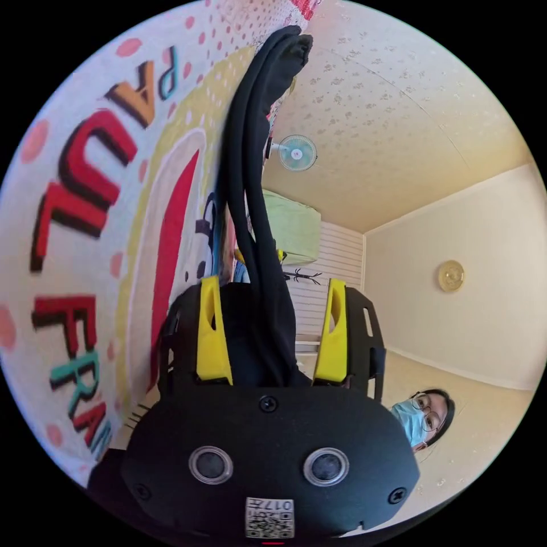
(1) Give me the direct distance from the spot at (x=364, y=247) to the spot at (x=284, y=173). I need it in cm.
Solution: approx. 204 centimeters
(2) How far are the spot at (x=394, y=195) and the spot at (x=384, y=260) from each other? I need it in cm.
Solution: approx. 106 centimeters
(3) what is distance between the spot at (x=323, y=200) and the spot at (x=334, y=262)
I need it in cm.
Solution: approx. 103 centimeters
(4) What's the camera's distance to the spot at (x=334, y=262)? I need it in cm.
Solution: approx. 259 centimeters
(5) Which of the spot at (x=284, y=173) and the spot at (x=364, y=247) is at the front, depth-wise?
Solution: the spot at (x=284, y=173)
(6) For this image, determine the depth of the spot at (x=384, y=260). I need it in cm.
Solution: approx. 225 centimeters
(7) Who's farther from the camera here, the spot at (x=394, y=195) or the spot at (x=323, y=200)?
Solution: the spot at (x=323, y=200)
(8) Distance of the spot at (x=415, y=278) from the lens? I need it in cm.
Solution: approx. 164 centimeters
